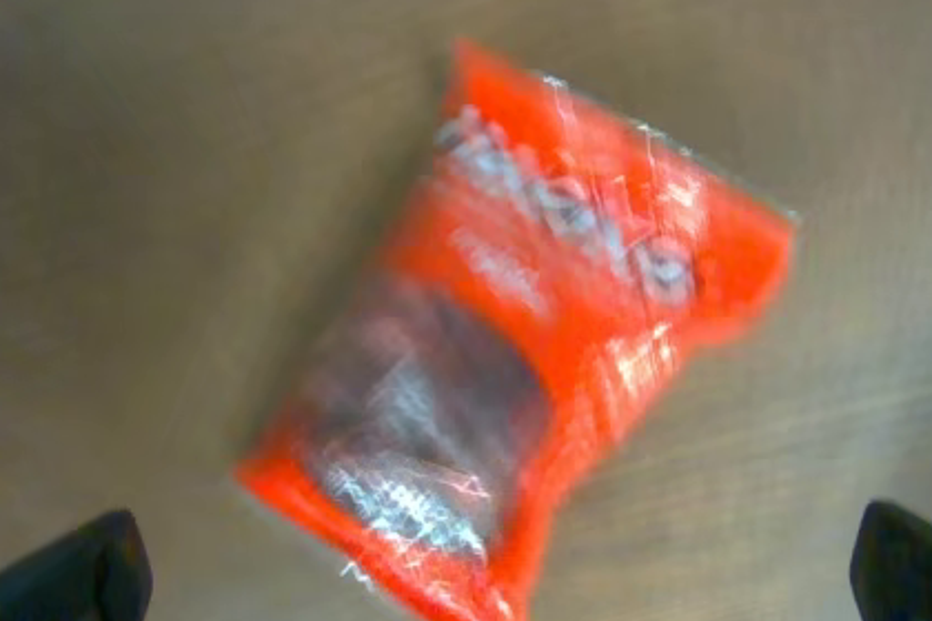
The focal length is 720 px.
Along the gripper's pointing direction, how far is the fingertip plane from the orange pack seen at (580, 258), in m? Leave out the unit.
0.131
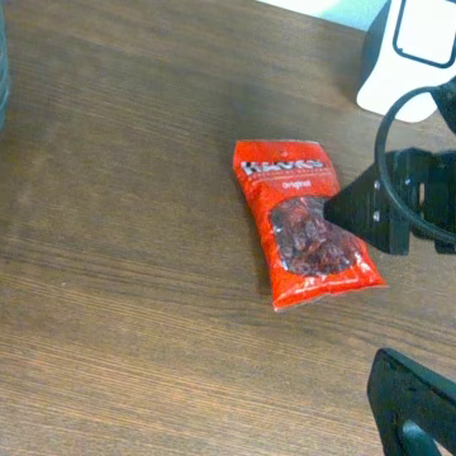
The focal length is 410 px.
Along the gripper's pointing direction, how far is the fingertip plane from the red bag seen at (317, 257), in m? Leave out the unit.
0.252
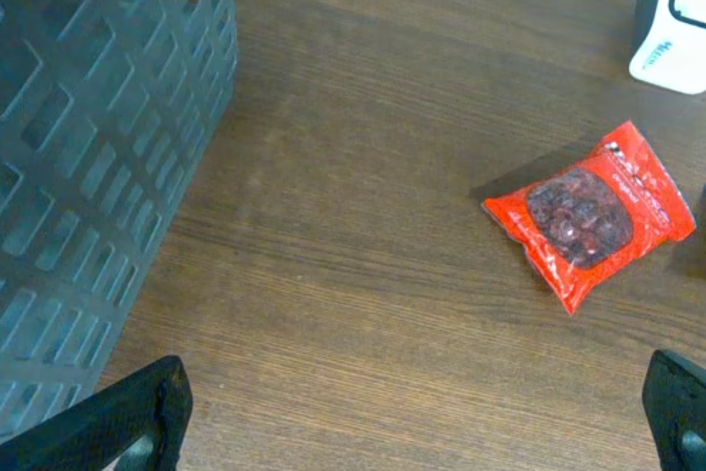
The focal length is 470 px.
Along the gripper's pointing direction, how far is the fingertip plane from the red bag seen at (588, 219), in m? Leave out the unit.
0.270
